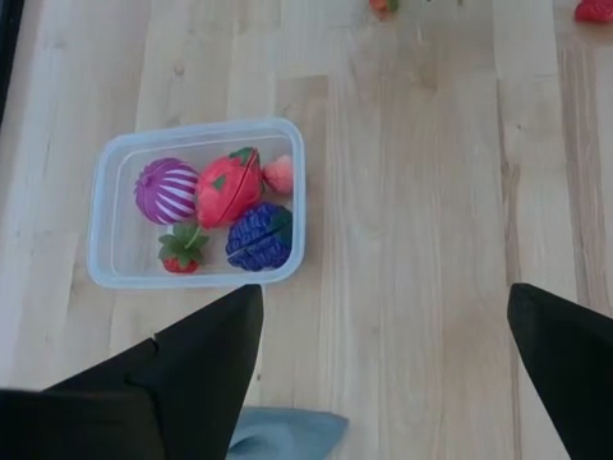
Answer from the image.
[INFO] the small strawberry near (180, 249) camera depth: 32.4 cm
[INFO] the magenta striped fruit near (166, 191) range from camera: 32.5 cm
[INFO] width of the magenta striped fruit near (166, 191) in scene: 4.6 cm
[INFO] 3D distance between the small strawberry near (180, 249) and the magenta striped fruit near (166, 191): 4.8 cm
